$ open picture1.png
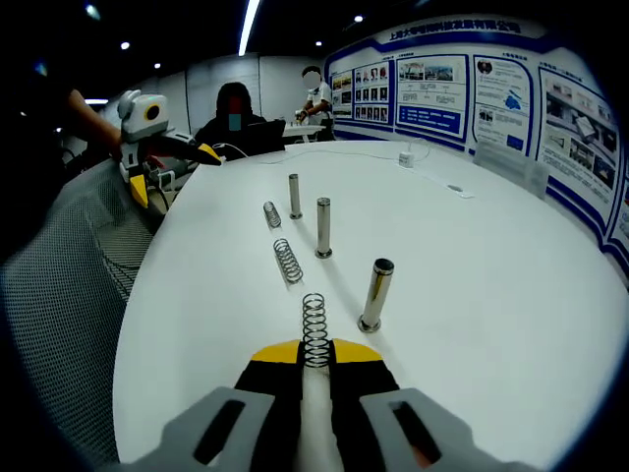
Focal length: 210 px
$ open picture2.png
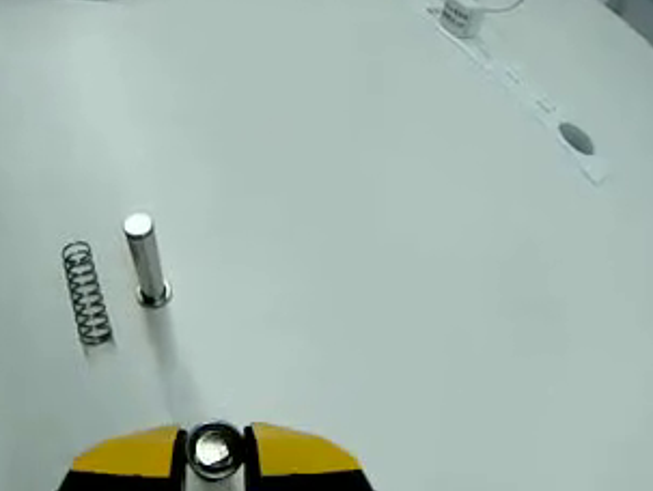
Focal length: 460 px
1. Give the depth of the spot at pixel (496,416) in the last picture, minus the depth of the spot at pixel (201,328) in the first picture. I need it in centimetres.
7.4 cm
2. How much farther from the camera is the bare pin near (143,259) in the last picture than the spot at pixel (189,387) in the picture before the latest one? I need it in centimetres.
8.0 cm
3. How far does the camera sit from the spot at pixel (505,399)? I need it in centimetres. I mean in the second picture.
21.5 cm
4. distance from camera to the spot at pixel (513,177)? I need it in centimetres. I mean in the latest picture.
31.2 cm
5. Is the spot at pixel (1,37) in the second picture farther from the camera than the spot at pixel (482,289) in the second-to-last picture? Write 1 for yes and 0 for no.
1
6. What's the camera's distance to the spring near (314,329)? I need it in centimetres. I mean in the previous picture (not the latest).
13.8 cm
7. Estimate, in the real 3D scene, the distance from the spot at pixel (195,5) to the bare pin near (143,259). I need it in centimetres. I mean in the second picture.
31.4 cm
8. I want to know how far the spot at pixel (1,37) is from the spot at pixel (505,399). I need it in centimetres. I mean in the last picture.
48.6 cm
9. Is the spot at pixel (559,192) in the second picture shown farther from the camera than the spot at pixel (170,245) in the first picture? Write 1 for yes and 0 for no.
1
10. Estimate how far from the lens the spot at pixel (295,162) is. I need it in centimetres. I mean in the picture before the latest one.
54.2 cm
